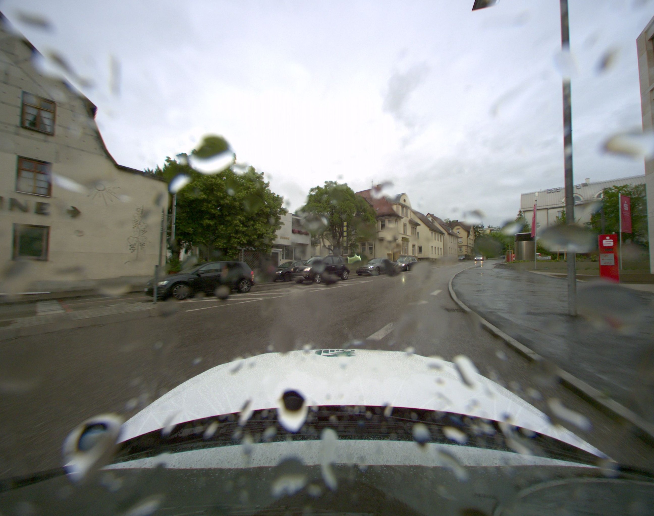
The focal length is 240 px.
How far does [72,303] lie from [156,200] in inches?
263

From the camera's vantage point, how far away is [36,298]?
37.3 feet

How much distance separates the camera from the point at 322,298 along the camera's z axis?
8.44 metres

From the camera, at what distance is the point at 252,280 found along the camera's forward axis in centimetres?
1129

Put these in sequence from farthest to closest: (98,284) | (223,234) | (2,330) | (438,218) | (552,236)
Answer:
(438,218), (552,236), (223,234), (98,284), (2,330)

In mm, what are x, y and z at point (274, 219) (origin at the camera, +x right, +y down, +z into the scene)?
(-4971, -3175, 21164)

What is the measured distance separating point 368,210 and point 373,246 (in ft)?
23.2

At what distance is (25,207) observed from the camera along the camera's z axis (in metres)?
11.1

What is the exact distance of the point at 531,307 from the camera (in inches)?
248

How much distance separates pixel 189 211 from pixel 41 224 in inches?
287

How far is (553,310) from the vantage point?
5898mm

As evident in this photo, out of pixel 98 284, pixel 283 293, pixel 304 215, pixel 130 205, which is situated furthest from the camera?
pixel 304 215

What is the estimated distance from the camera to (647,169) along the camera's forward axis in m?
15.1

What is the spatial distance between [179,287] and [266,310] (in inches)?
177

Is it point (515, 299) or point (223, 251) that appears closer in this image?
point (515, 299)

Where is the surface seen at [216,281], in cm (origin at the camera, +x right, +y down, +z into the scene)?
(-466, 100, 994)

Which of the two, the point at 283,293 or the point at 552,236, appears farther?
the point at 552,236

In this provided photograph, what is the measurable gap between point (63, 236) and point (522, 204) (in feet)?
229

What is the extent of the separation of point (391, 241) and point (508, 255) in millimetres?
16957

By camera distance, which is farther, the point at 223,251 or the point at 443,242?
the point at 443,242

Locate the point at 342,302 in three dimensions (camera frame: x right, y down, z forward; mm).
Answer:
(346, 1449, 7728)

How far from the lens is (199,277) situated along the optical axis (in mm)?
9495

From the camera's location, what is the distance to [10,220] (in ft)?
35.6
